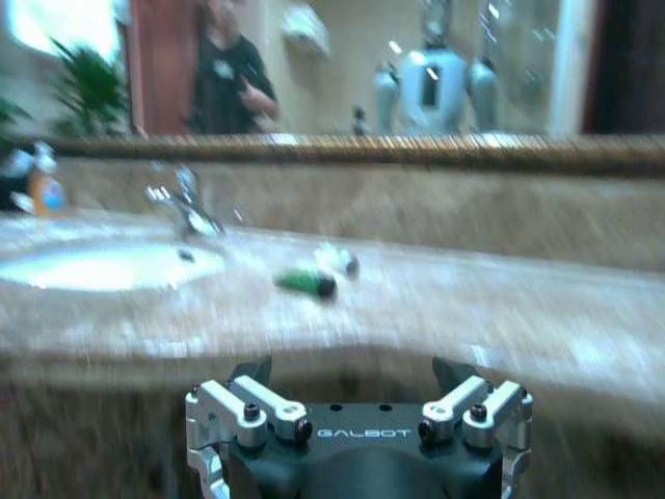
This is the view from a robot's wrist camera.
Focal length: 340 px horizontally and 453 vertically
Input: How far away does point [263, 348] sit from the point where this was shot?
Output: ~0.353 m
